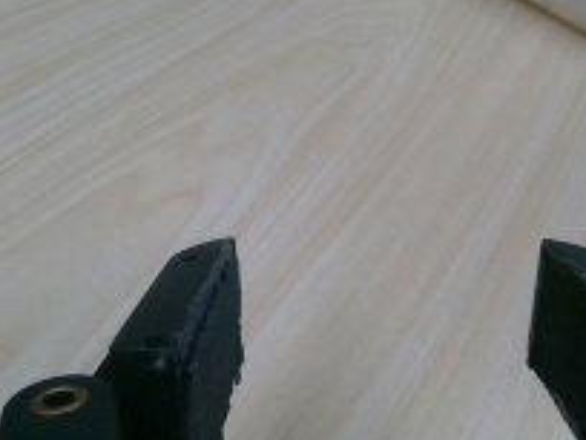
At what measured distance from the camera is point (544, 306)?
0.095 meters

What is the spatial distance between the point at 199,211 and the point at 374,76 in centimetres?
12.3

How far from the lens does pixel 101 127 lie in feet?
0.778

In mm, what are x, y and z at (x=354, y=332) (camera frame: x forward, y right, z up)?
(197, 20, -36)

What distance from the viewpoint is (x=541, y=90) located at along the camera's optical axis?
12.53 inches

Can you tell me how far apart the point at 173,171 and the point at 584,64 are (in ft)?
0.816

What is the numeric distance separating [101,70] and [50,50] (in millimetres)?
23

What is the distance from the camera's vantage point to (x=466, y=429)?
0.180 meters

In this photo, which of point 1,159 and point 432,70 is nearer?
point 1,159

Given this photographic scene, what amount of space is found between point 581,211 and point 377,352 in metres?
0.125

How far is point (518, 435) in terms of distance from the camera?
0.595ft

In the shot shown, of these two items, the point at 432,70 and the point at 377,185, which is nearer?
the point at 377,185

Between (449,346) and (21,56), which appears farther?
(21,56)

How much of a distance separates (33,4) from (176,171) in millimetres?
115

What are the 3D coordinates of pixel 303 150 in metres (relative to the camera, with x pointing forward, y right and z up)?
(0.250, 0.004, 0.027)

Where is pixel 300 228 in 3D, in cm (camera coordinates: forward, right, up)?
(22.2, 0.3, -0.3)

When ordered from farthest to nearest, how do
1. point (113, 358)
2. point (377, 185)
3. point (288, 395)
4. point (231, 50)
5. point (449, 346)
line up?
point (231, 50) → point (377, 185) → point (449, 346) → point (288, 395) → point (113, 358)

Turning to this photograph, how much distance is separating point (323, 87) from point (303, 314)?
12.3 cm

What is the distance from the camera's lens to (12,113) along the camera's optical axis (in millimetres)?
234

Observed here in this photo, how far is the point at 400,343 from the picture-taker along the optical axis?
0.197 meters

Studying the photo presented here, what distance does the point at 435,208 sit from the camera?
0.243 metres

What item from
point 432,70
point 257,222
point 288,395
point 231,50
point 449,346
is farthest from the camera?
point 432,70

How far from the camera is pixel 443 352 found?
0.197m
